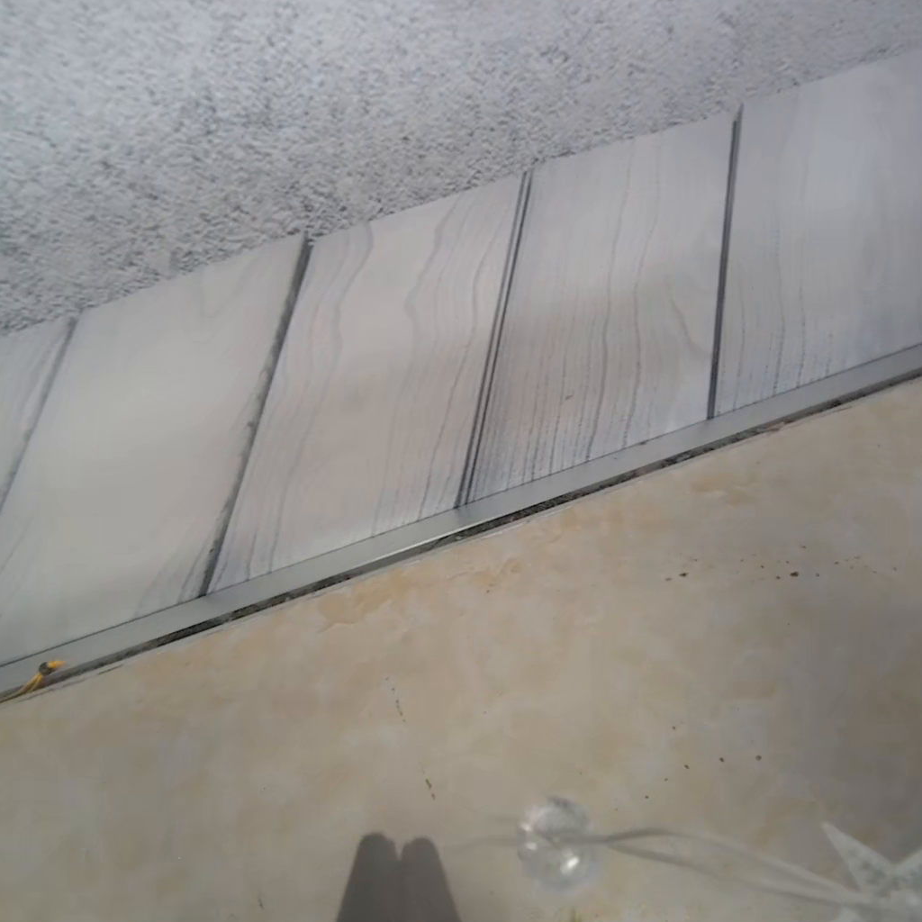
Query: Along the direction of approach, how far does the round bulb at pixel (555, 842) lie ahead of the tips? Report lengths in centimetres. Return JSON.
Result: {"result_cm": 18.7}
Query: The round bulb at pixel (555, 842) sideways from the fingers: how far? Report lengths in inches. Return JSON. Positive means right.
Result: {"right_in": 4.3}
